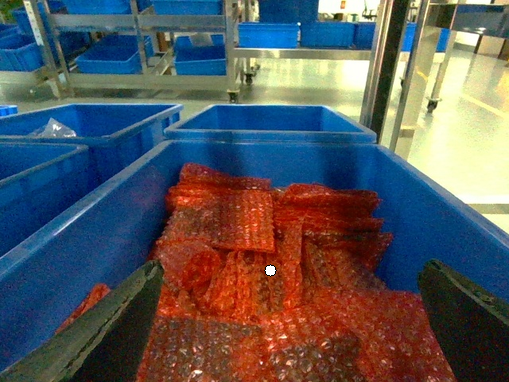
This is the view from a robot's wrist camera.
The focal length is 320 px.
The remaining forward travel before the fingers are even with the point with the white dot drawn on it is 179 mm.
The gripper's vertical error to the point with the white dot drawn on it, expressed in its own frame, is 167 mm down.
